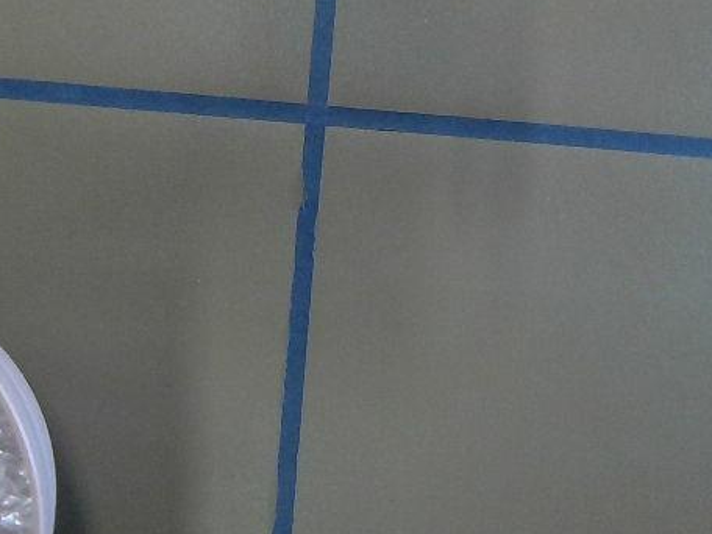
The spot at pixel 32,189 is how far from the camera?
34.7 cm
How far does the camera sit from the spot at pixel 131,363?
35.3 cm
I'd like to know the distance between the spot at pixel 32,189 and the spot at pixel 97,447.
13.1 cm
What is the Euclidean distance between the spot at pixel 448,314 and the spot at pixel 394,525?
10.9 cm
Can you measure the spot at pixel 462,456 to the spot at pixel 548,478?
4.5 cm
